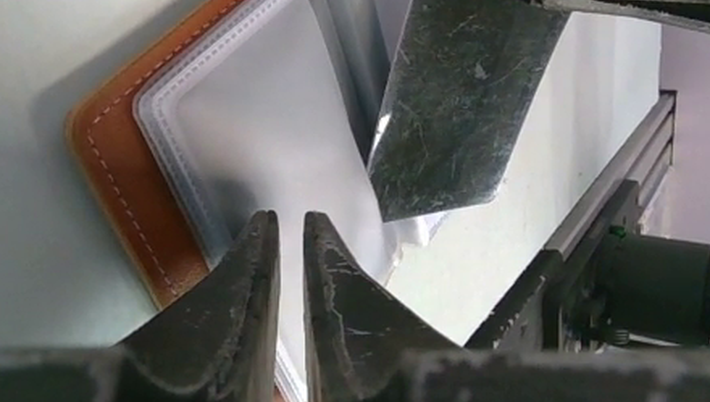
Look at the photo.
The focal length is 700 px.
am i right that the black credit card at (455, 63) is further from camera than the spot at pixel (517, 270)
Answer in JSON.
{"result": false}
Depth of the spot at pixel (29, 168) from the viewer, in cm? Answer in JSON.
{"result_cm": 11.2}
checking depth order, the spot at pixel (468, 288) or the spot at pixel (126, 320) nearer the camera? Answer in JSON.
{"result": "spot at pixel (126, 320)"}
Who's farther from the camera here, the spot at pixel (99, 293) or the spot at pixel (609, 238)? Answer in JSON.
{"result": "spot at pixel (609, 238)"}
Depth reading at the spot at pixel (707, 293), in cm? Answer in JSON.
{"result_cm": 41.1}
